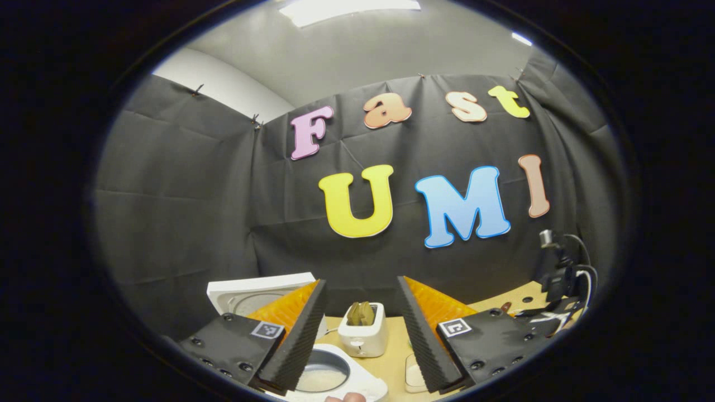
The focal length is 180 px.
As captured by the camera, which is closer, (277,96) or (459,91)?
(459,91)

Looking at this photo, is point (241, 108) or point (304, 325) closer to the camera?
point (304, 325)

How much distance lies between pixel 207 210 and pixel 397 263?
97.6cm

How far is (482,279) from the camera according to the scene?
58.0cm

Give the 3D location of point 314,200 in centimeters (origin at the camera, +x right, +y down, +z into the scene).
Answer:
(-21.3, -1.6, 84.3)

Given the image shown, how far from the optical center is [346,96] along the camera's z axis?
0.93 meters

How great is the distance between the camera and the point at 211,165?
0.74 metres

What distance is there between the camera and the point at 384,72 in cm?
177.7

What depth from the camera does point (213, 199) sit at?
729 mm

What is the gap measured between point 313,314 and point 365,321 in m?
0.49

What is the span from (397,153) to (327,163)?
0.35 metres

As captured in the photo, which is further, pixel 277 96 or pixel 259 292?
pixel 277 96

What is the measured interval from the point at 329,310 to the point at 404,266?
1.537ft

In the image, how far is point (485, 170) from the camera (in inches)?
23.59

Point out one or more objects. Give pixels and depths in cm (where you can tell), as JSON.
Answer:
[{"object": "raised lid", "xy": [254, 293], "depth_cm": 27.8}, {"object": "cooker pot", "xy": [323, 371]}, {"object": "toaster", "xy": [363, 329], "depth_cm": 41.6}]

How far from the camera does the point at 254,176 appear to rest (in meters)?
0.99

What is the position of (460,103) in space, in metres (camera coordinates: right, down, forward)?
(0.509, -0.566, 0.649)

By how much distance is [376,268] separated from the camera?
723 mm
